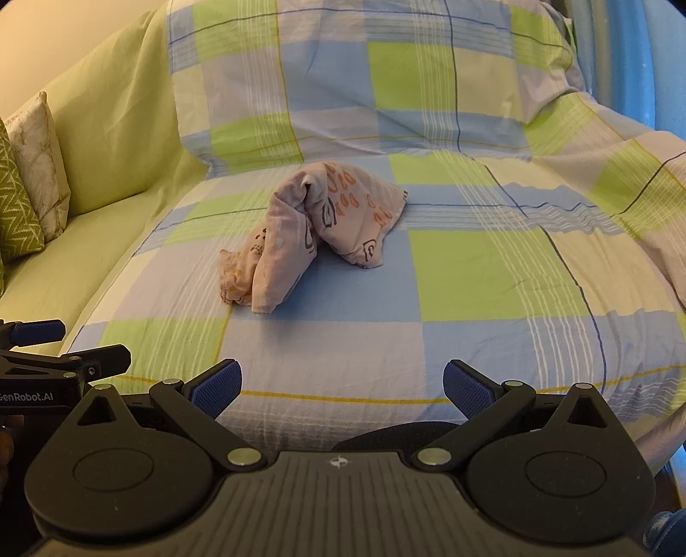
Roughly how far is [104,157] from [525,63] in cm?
97.9

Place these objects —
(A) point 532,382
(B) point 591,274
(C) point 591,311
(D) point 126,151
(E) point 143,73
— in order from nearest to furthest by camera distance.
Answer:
(A) point 532,382, (C) point 591,311, (B) point 591,274, (E) point 143,73, (D) point 126,151

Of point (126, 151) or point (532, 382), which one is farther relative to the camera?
point (126, 151)

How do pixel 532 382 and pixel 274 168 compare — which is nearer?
pixel 532 382

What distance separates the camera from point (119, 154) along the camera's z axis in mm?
573

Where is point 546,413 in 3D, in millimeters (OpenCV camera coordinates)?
(60, 36, 76)

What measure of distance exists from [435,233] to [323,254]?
129 mm

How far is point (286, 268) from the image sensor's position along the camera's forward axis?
22.9 centimetres

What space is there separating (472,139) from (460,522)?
2.263ft

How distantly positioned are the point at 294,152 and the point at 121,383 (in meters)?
0.51

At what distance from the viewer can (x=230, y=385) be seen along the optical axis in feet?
0.39

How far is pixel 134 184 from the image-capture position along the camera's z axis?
0.65m

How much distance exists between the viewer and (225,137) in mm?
548

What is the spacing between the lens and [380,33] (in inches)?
17.79

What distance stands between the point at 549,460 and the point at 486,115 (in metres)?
0.69

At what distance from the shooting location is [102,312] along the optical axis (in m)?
0.32

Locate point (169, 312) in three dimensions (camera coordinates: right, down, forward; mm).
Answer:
(-176, 22, 292)

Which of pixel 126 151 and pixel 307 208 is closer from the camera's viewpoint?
pixel 307 208

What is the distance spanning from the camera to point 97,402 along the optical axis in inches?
2.61

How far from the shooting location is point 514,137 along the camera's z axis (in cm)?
56.2

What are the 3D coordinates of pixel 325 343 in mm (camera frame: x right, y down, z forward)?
(-14, 41, 250)

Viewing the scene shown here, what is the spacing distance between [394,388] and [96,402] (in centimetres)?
19.0

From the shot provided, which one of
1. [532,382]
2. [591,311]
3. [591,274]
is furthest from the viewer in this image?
[591,274]
